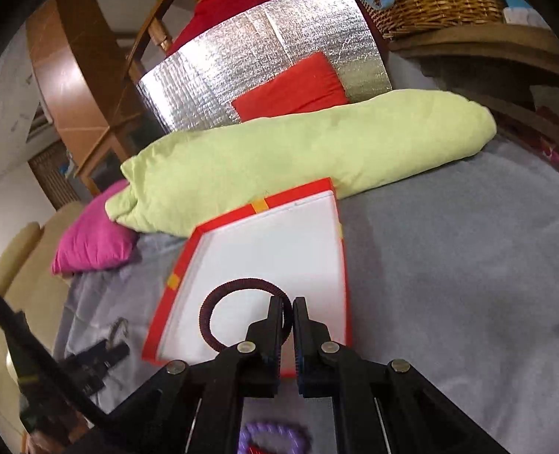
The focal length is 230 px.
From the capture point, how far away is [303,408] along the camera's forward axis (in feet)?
0.448

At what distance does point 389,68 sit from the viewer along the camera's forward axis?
0.661m

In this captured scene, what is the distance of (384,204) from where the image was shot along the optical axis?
28.2 cm

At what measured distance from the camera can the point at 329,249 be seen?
25.5 cm

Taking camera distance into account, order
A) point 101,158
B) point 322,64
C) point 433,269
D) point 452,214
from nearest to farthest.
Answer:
point 433,269
point 452,214
point 322,64
point 101,158

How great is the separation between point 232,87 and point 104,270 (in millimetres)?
818

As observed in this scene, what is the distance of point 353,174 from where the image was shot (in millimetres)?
310

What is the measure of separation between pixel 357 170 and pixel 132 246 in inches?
22.85

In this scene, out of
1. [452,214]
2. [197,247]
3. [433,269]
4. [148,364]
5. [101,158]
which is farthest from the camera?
[101,158]

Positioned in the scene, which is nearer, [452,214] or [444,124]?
[452,214]

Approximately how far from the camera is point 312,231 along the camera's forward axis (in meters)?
0.293

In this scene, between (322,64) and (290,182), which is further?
(322,64)

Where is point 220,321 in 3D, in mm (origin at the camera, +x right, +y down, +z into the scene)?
(-70, 109, 245)

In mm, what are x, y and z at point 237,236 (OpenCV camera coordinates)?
(-70, 15, 370)

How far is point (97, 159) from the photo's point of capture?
0.781 meters

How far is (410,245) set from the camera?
21.3 cm

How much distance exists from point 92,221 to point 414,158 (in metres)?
0.819

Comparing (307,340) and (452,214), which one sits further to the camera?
(452,214)

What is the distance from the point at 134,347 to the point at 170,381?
0.335 m

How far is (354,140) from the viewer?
30.3 cm

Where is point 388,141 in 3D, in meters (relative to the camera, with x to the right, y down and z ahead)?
(0.154, -0.126, 0.283)

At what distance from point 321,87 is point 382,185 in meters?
0.560

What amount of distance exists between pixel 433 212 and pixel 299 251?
17.6 centimetres
